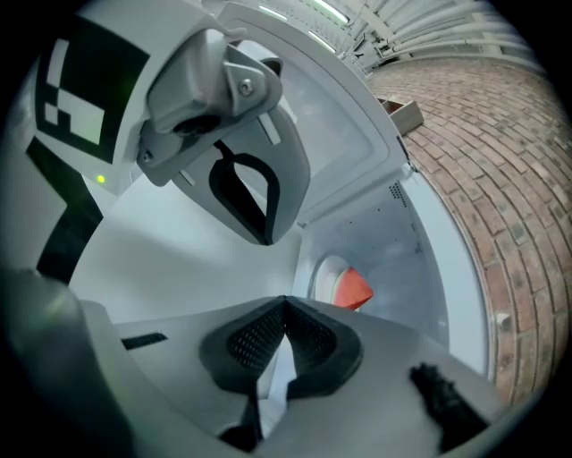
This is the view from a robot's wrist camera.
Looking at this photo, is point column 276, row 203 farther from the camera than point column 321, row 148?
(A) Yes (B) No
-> (B) No
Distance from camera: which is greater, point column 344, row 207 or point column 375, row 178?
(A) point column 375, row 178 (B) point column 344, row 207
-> (B) point column 344, row 207
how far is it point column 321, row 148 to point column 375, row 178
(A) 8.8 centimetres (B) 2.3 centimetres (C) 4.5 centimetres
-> (A) 8.8 centimetres
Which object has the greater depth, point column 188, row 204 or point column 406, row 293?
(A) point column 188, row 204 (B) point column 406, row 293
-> (B) point column 406, row 293
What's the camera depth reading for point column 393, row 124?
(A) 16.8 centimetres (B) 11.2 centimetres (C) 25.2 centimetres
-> (B) 11.2 centimetres
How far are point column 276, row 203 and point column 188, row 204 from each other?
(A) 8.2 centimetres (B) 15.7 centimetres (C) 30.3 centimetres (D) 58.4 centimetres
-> (B) 15.7 centimetres
